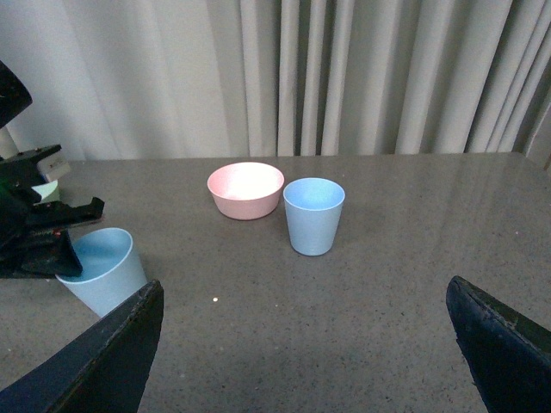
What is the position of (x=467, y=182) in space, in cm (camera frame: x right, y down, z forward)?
(35.0, -5.1, 62.0)

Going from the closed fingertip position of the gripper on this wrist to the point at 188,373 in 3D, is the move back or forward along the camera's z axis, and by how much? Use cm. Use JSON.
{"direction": "forward", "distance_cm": 21.9}

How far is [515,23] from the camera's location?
562 mm

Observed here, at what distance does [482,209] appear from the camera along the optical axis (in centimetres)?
54.6

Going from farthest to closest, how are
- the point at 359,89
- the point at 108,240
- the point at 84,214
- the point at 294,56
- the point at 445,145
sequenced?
1. the point at 445,145
2. the point at 359,89
3. the point at 294,56
4. the point at 108,240
5. the point at 84,214

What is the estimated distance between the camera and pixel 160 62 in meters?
0.63

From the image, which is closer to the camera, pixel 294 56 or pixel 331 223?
pixel 331 223

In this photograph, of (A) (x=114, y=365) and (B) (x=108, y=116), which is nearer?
(A) (x=114, y=365)

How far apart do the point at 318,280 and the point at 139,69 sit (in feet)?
1.69

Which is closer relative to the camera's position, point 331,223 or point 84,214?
point 84,214

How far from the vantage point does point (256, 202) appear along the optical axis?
1.644 ft

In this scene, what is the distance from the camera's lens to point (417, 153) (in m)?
0.73

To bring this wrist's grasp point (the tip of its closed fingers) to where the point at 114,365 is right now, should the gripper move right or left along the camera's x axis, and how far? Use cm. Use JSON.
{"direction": "left", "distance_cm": 4.3}

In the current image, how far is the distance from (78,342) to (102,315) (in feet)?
1.09

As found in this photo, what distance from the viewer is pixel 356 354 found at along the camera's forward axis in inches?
13.15

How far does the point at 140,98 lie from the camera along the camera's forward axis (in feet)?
2.20

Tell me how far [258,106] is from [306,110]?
0.09m

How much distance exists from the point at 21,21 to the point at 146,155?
302 mm

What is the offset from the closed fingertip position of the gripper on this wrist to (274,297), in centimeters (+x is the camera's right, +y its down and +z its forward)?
(-1.0, 7.8, 29.6)

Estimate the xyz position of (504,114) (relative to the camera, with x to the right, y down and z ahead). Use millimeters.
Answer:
(443, -188, 659)

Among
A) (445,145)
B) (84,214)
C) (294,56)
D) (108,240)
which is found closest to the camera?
(84,214)

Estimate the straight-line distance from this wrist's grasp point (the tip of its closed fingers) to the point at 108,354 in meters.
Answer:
0.05

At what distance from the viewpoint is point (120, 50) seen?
0.61 m

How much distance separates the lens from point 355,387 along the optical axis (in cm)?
30.6

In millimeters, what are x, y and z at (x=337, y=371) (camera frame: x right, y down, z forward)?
(58, 151, 320)

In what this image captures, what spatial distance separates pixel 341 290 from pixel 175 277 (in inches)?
8.03

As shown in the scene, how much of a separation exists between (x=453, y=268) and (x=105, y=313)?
0.41 m
